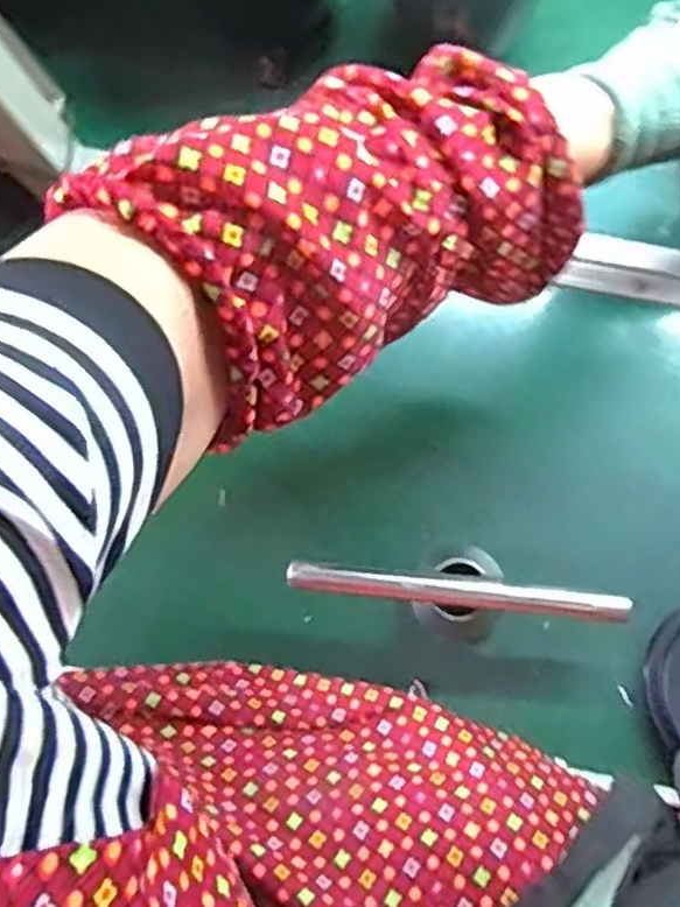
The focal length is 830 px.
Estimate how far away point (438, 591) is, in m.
0.48
